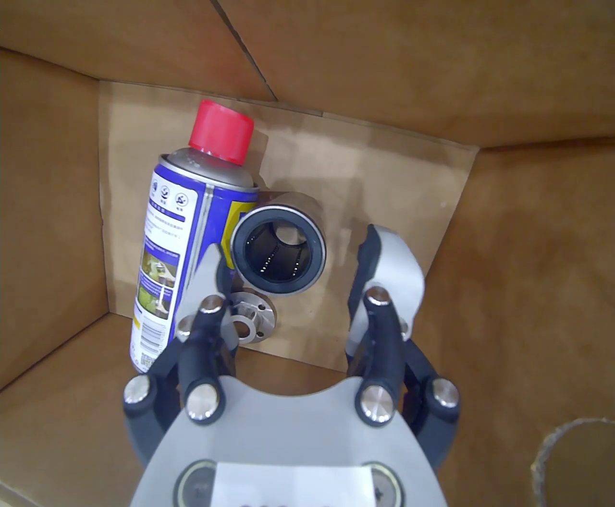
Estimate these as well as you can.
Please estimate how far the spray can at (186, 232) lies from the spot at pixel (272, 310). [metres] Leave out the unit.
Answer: 0.108
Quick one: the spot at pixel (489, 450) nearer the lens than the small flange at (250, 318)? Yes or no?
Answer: Yes.
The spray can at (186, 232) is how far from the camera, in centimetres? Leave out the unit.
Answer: 12.4
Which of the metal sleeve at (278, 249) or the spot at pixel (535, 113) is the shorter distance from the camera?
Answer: spot at pixel (535, 113)
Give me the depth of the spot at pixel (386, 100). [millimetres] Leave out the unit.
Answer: 110
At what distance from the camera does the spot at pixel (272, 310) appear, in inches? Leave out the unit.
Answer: 8.0
